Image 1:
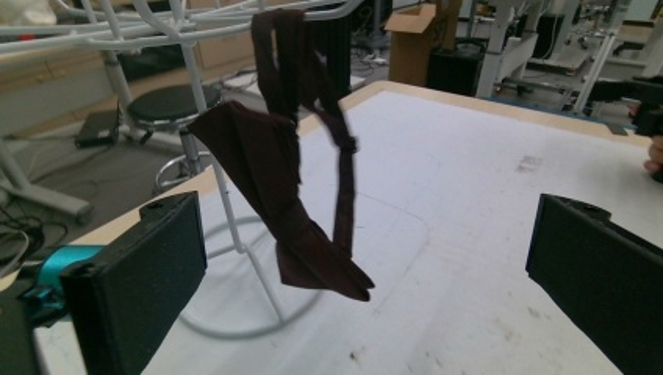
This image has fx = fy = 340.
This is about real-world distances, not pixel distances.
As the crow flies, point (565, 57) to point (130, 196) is 3.54 m.
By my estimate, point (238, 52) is 2.87 m from the camera.
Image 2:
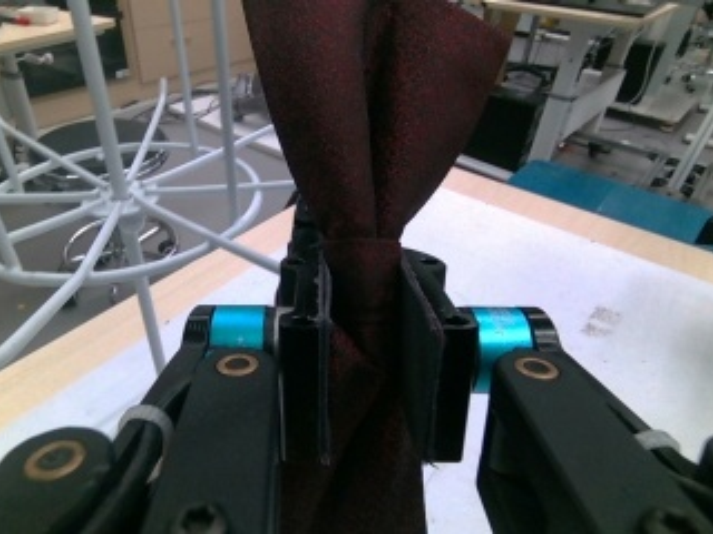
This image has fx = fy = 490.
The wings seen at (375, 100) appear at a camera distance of 0.10 m.
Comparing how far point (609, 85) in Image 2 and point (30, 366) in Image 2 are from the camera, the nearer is point (30, 366) in Image 2.
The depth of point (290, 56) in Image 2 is 0.09 m.
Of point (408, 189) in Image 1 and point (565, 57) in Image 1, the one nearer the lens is point (408, 189) in Image 1.
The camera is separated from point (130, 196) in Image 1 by 1.47 m.
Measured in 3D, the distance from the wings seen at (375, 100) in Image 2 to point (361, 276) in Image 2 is 0.04 m.
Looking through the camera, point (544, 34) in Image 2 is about 4.43 m away.
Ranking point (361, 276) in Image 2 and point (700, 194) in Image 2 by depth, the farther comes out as point (700, 194) in Image 2.
